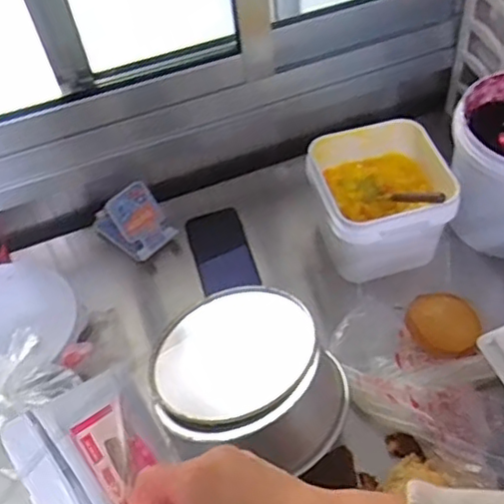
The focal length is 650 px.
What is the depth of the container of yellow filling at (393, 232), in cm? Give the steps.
Edges: (368, 125), (404, 272)
Physical span ≈ 20.7 cm
Span in the image = √((404 - 368)² + (272 - 125)²) = 151 px
Distance = focal length × physical span / span in the image = 650 × 20.7 / 151 = 89.1 cm
